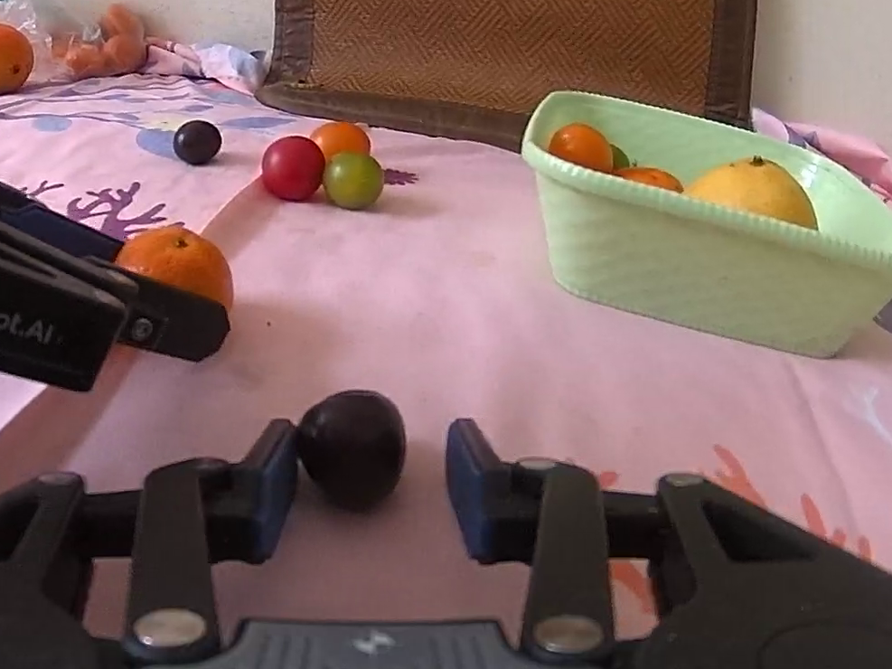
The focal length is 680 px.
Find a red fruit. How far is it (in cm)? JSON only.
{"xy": [291, 162], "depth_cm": 30.2}
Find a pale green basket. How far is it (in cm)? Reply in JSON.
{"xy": [667, 256], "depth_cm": 21.9}
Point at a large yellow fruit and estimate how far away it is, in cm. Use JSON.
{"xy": [757, 186], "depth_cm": 22.2}
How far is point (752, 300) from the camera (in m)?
0.215
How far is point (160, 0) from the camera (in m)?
0.581
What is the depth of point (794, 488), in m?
0.160
